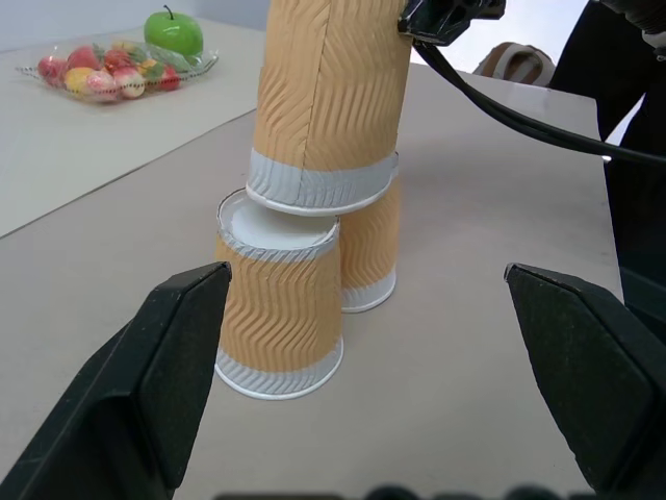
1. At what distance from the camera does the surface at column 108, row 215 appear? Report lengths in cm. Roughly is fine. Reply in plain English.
From the lens, the surface at column 108, row 215 is about 30 cm away.
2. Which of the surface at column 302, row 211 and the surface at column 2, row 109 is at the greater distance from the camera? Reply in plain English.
Between the surface at column 302, row 211 and the surface at column 2, row 109, the one lying at greater depth is the surface at column 2, row 109.
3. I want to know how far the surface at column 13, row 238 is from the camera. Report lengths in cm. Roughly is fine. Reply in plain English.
The range from the camera to the surface at column 13, row 238 is 27 cm.
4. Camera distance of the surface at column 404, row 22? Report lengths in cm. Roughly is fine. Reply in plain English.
The range from the camera to the surface at column 404, row 22 is 14 cm.
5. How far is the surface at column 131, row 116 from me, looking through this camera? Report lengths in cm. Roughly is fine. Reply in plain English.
Along the camera's viewing axis, the surface at column 131, row 116 is 45 cm out.
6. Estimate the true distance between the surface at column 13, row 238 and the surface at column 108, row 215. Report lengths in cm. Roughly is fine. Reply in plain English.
The vector from the surface at column 13, row 238 to the surface at column 108, row 215 has a length of 6 cm.
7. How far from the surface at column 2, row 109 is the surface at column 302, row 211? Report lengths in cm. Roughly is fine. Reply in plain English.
The distance of the surface at column 302, row 211 from the surface at column 2, row 109 is about 45 cm.
